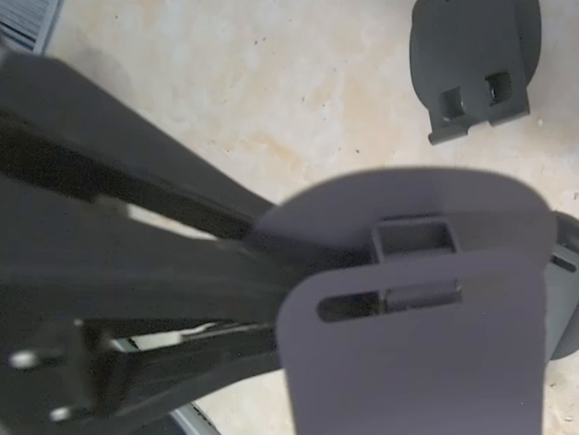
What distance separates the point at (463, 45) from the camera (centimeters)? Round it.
28 cm
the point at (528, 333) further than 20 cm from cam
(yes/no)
No
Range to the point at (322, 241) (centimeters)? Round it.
10 cm
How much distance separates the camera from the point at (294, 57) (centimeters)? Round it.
38 cm
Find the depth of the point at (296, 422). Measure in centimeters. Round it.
10 cm
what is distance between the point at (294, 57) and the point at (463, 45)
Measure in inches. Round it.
5 in
